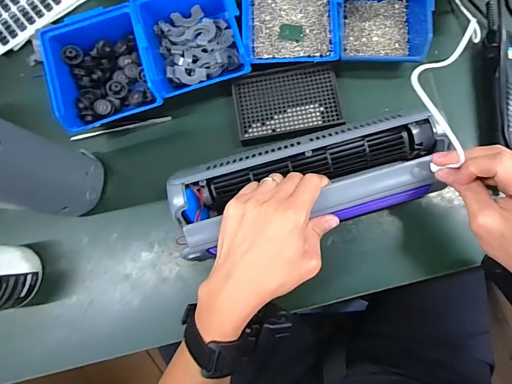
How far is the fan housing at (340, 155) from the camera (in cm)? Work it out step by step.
Edge pixels: (174, 219), (449, 142)
Actual size ≈ 31.2 cm
Apparent size = √((449 - 174)² + (219 - 142)²) = 286 px
Focal length ≈ 350 px
Distance = focal length · actual size / apparent size = 350 · 31.2 / 286 = 38.2 cm
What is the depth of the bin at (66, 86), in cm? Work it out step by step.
Edge pixels: (78, 13), (115, 120)
Actual size ≈ 14.4 cm
Apparent size = √((115 - 78)² + (120 - 13)²) = 113 px
Distance = focal length · actual size / apparent size = 350 · 14.4 / 113 = 44.6 cm
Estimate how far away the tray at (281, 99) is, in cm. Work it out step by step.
Edge pixels: (235, 112), (338, 91)
Actual size ≈ 13.7 cm
Apparent size = √((338 - 235)² + (112 - 91)²) = 105 px
Distance = focal length · actual size / apparent size = 350 · 13.7 / 105 = 45.7 cm
